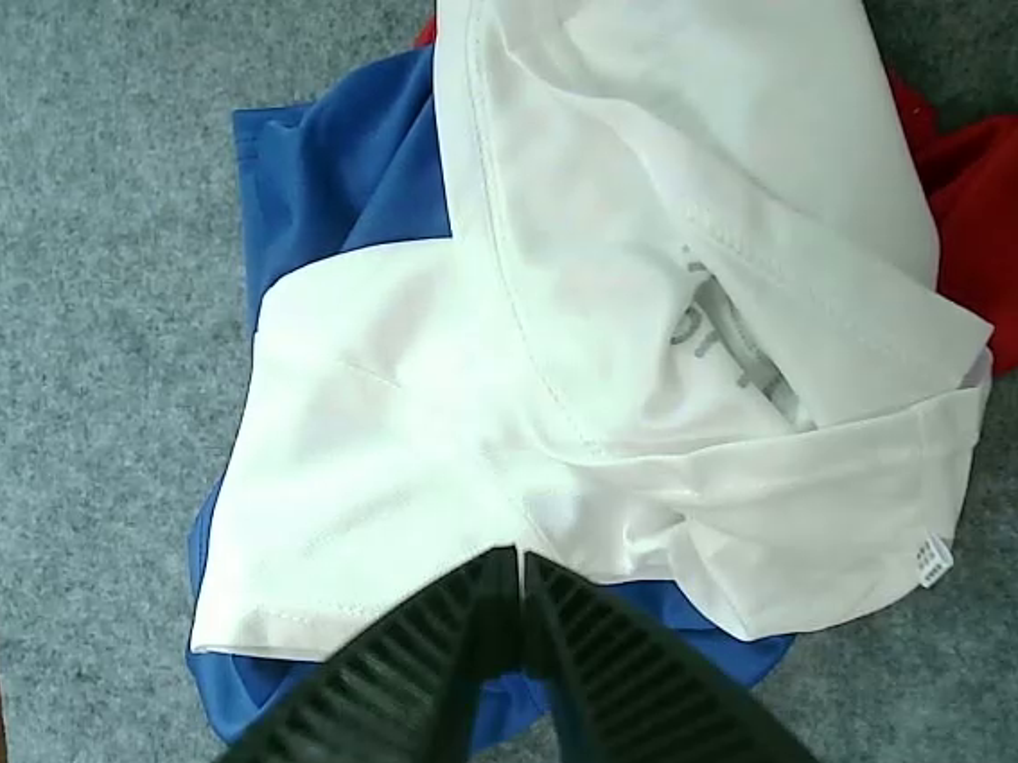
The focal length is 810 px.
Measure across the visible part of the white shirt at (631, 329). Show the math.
Physical size: about 20.9 cm
Edge pixels: (259, 329), (988, 329)
Size in pixels = 988 - 259 = 729 px
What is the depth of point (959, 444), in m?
0.205
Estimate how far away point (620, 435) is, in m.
0.220
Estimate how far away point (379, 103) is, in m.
0.249
